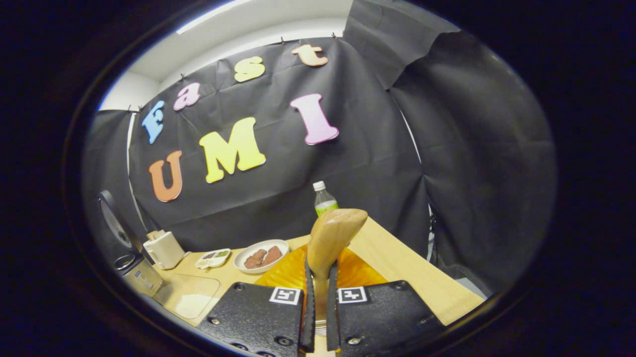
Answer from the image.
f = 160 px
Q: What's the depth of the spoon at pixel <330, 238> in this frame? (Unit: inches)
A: 3.6 inches
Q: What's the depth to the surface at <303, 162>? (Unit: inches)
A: 28.5 inches
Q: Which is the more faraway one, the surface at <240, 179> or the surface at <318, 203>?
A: the surface at <240, 179>
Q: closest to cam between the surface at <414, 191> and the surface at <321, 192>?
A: the surface at <321, 192>
